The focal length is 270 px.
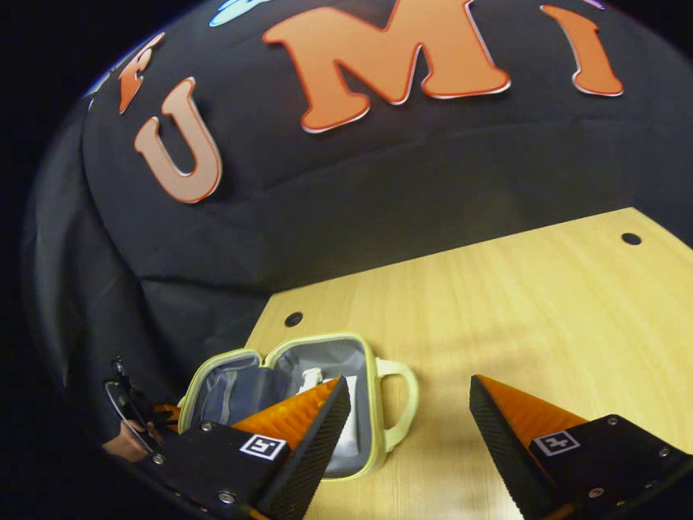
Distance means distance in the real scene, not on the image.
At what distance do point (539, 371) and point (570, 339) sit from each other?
82 millimetres

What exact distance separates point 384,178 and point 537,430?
1.565 ft

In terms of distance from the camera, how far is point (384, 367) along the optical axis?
368 millimetres

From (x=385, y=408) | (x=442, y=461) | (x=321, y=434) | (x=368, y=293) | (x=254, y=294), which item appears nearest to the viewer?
(x=321, y=434)

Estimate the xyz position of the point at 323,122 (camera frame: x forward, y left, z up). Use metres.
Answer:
(0.395, 0.053, 0.269)

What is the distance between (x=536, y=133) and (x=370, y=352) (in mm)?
547

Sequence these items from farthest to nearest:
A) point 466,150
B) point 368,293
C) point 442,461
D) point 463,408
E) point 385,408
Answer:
point 368,293 > point 466,150 > point 385,408 > point 463,408 > point 442,461

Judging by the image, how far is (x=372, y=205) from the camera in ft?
1.673

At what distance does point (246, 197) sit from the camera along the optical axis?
513mm

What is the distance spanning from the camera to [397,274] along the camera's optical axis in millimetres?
601

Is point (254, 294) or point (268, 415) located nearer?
point (268, 415)

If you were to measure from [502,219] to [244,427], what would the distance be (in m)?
0.594

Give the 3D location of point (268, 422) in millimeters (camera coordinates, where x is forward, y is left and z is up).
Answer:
(94, 41, -82)

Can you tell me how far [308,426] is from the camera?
0.093m

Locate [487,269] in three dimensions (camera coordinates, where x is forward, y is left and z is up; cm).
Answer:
(48.3, -29.3, -2.2)

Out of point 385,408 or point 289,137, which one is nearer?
point 385,408

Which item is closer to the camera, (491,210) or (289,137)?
(289,137)

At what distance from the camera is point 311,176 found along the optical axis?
0.474 meters

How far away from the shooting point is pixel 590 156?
329mm

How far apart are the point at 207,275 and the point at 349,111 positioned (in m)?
0.613

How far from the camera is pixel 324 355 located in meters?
0.447

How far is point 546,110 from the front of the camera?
0.973 ft

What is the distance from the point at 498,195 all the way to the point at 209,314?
76.7 cm
